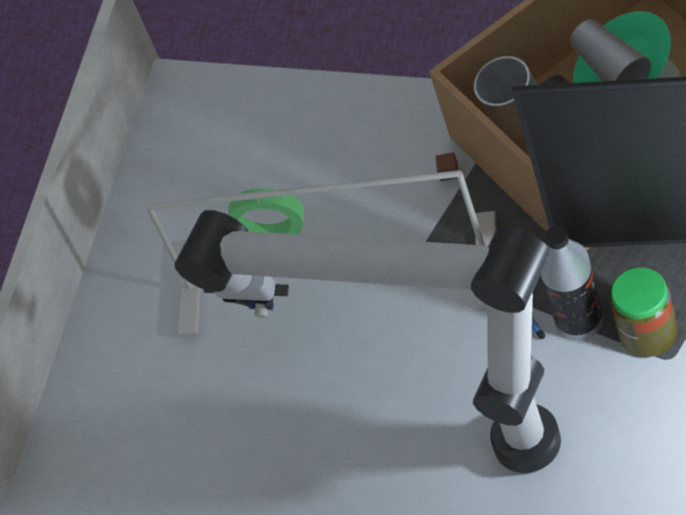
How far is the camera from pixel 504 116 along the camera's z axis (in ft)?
12.222

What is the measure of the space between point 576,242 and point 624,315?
0.464 ft

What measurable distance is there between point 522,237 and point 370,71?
1.672 m

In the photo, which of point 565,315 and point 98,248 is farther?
point 98,248

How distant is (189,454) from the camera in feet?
12.037

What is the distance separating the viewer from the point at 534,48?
3831mm

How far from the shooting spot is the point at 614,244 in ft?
11.775

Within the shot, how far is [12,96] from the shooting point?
4.905 m

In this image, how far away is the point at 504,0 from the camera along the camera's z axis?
187.88 inches

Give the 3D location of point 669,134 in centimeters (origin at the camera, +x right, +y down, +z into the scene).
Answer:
(42.7, -16.0, 335.1)

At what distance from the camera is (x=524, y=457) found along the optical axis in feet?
11.515

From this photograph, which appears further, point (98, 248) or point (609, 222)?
point (98, 248)

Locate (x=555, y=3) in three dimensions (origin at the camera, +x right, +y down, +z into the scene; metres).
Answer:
(0.314, -0.374, 3.791)

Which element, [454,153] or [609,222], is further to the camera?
[454,153]

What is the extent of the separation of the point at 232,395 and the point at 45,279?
32.5cm

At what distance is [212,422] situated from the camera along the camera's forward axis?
3.689 m

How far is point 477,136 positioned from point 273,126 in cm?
37.6
